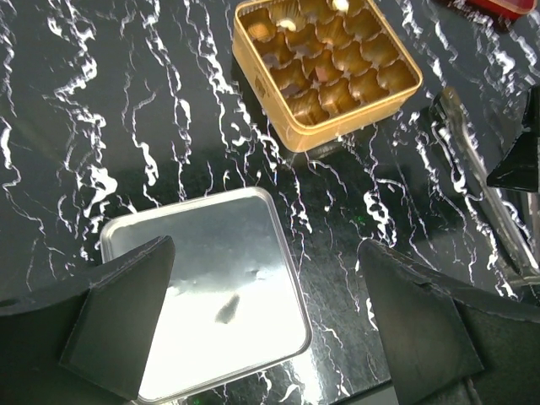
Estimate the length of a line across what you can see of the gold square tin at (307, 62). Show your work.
True size ≈ 19.2 cm
Edge pixels: (255, 92), (386, 20)
Size in the image = √((386 − 255)² + (92 − 20)²) = 149 px
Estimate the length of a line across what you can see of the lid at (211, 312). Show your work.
True size ≈ 19.0 cm
Edge pixels: (182, 202), (230, 381)
Size in the image = √((230 − 182)² + (381 − 202)²) = 185 px
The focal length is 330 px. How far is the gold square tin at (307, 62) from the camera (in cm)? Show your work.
Depth = focal length × true size ÷ size in the image = 330 × 19.2 ÷ 149 = 42.5 cm
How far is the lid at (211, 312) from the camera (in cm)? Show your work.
Depth = focal length × true size ÷ size in the image = 330 × 19.0 ÷ 185 = 33.9 cm
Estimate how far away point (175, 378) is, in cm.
31.5
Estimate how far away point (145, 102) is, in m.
0.395
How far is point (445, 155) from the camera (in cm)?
44.0
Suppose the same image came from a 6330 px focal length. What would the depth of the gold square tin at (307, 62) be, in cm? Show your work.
Depth = focal length × true size ÷ size in the image = 6330 × 19.2 ÷ 149 = 815.7 cm
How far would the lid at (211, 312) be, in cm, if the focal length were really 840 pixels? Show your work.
Depth = focal length × true size ÷ size in the image = 840 × 19.0 ÷ 185 = 86.3 cm
